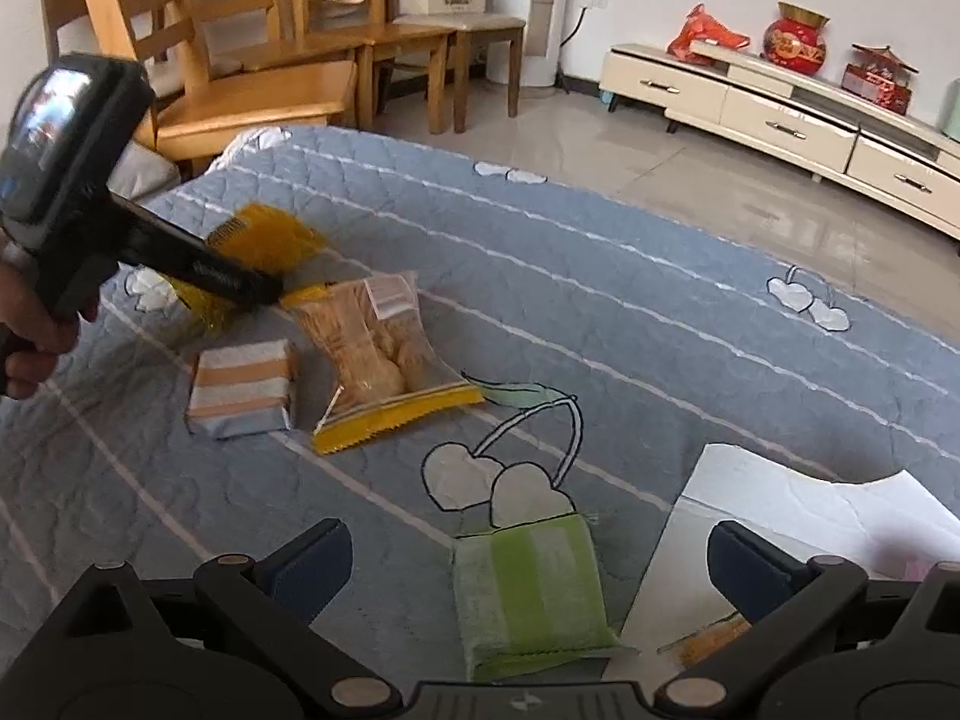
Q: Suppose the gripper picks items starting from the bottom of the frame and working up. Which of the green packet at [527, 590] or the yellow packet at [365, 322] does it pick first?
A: the green packet
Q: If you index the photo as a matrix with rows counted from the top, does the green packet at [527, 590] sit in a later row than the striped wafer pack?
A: yes
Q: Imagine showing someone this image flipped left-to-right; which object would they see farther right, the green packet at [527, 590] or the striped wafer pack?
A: the striped wafer pack
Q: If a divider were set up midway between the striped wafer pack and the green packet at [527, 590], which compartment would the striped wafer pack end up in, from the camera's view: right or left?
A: left
